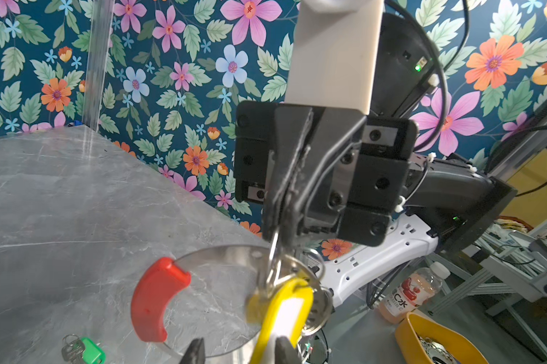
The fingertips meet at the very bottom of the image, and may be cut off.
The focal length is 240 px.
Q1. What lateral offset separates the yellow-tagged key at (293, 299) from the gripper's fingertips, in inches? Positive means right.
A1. +0.8

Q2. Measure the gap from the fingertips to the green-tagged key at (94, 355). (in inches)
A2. 13.5

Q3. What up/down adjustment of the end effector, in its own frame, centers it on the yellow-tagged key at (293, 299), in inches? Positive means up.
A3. +0.8

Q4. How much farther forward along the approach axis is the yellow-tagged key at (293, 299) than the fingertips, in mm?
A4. 5

